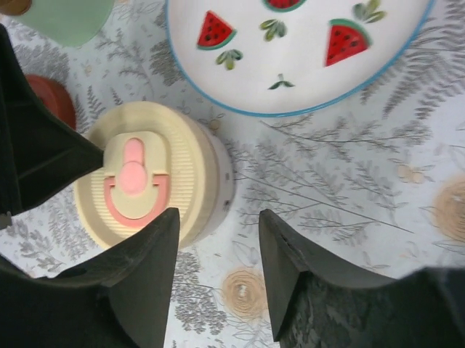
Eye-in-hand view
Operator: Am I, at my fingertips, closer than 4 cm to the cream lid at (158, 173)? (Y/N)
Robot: N.
